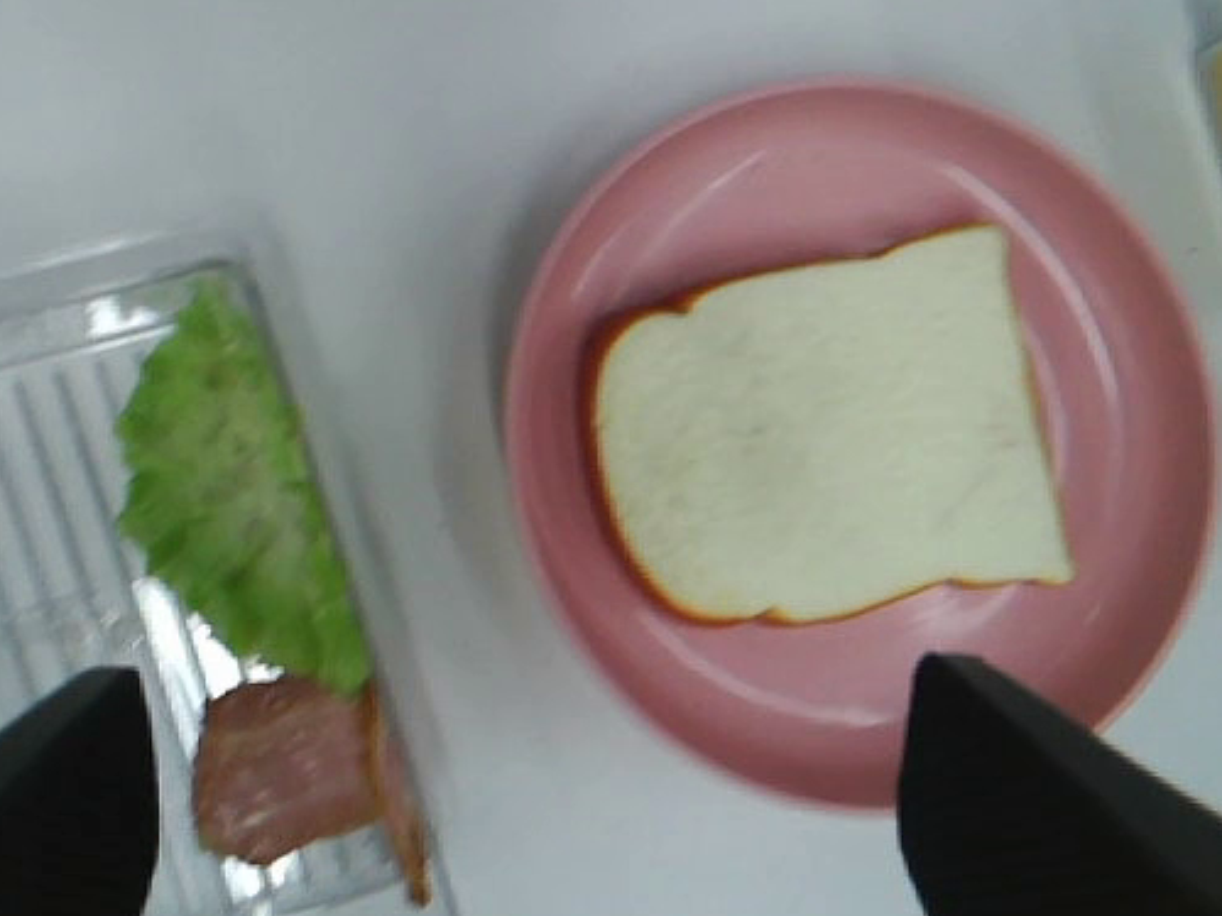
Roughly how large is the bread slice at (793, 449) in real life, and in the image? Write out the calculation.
True span ≈ 13.1 cm
Opposite edges: (599, 489), (1034, 400)
Apparent span = sqrt((1034 - 599)^2 + (489 - 400)^2) = 444 px
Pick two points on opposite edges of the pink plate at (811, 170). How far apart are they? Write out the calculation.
True span ≈ 19.9 cm
Opposite edges: (538, 558), (1180, 306)
Apparent span = sqrt((1180 - 538)^2 + (558 - 306)^2) = 690 px
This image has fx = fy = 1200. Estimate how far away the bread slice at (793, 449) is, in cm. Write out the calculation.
Depth = focal length * true span / apparent span = 1200 * 13.1 / 444 = 35.4 cm
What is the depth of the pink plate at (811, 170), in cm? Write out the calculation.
Depth = focal length * true span / apparent span = 1200 * 19.9 / 690 = 34.6 cm
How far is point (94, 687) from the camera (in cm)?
11.0
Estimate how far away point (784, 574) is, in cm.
34.0
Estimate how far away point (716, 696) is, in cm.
35.1
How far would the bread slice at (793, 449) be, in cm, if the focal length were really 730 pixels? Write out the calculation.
Depth = focal length * true span / apparent span = 730 * 13.1 / 444 = 21.5 cm
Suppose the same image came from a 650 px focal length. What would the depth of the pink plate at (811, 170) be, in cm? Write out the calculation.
Depth = focal length * true span / apparent span = 650 * 19.9 / 690 = 18.7 cm
